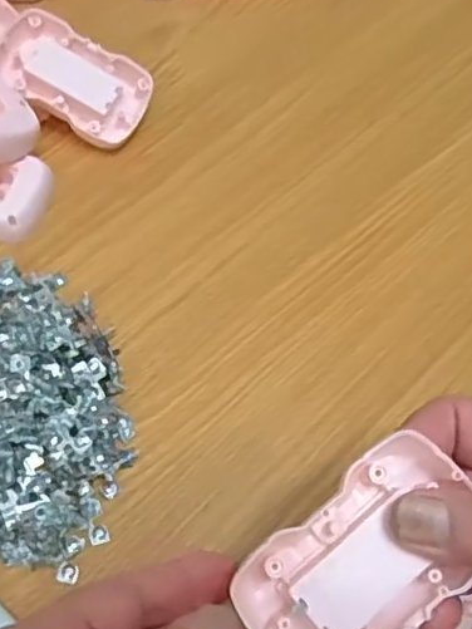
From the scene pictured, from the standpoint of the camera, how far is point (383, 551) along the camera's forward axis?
0.247 metres

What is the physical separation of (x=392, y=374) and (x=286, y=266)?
3.28 inches

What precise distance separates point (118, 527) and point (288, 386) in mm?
110

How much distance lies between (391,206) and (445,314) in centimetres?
7.7

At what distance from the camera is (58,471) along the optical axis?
32.8 cm

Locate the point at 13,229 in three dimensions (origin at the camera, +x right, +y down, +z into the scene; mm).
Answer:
(-120, -46, 398)

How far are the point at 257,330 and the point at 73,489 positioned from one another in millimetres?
127

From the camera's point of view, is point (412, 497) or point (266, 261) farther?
point (266, 261)

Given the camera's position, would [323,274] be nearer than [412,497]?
No

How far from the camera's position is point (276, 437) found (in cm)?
35.9

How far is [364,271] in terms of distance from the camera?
0.418 m

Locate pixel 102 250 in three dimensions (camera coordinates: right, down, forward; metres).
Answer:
(-0.074, -0.035, 0.408)

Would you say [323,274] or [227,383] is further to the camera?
[323,274]

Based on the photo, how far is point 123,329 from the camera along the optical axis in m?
0.382

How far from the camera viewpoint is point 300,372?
0.377 meters

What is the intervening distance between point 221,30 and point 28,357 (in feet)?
0.907

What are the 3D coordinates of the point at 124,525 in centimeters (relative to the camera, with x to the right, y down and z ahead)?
(-5.1, 9.6, 32.8)

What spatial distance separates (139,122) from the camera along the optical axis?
45.8cm

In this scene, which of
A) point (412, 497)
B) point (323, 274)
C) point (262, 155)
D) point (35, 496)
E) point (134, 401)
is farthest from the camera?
point (262, 155)

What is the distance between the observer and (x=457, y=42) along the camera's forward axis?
51.7 cm

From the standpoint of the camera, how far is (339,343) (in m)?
0.388

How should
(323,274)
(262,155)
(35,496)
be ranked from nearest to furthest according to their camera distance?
(35,496) → (323,274) → (262,155)

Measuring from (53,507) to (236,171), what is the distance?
227mm
